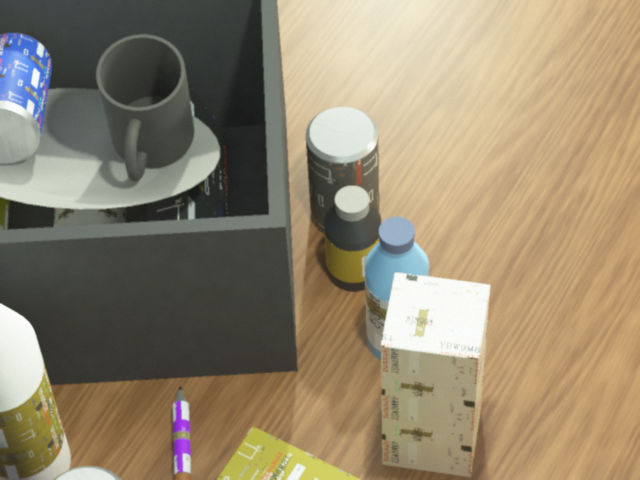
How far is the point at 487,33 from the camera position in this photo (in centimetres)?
186.3

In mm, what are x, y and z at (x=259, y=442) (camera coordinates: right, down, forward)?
(-52, 175, 1567)

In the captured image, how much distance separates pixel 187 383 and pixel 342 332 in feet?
0.489

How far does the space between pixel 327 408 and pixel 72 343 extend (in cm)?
23.2

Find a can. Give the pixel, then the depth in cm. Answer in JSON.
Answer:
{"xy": [341, 157], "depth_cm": 161.9}

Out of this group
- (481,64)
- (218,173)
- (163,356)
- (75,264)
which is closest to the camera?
(75,264)

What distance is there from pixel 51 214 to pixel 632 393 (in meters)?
0.575

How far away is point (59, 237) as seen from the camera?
4.773ft

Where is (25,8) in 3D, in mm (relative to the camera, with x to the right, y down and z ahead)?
(-268, -211, 1648)

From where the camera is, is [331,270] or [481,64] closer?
[331,270]

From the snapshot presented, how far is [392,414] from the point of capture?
1500mm

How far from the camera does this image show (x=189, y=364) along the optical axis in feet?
5.295

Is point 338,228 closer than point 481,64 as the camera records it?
Yes

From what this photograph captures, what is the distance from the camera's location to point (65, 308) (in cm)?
153.3

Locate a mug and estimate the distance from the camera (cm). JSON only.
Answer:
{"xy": [146, 84], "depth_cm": 162.0}

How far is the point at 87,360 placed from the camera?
160.1 centimetres

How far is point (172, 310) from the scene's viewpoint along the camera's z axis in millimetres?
1543

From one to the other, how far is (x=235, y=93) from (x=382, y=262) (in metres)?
0.310

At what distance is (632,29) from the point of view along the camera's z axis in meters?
1.859
